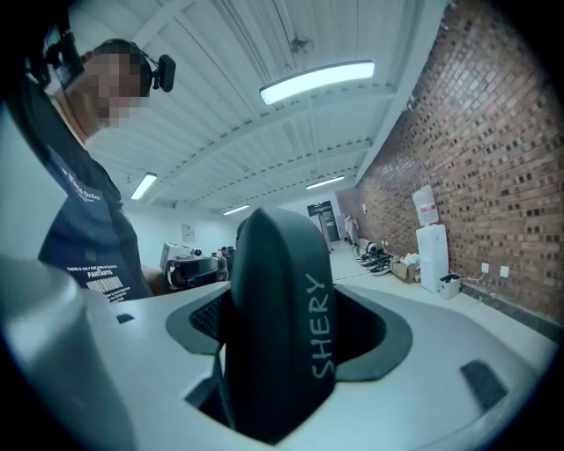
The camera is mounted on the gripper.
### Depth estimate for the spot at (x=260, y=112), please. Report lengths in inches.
61.7

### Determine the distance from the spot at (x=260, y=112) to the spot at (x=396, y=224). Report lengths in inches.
129.2

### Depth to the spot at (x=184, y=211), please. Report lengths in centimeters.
374.9

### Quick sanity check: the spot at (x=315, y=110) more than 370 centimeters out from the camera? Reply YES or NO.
NO

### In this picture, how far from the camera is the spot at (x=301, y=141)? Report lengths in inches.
94.8

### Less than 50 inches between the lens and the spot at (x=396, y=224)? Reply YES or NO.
NO

